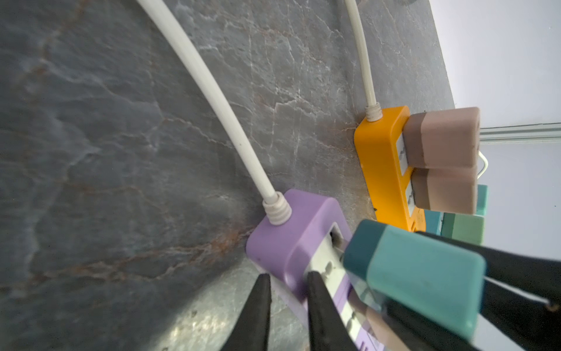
### A vertical line sweeps across the photo from right to left. Which does it reach last, the purple power strip or the teal plug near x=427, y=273?
Options: the purple power strip | the teal plug
the purple power strip

### If this photo were rotated a quarter turn clockwise, would the purple power strip end up below or above the teal plug?
Options: above | below
above

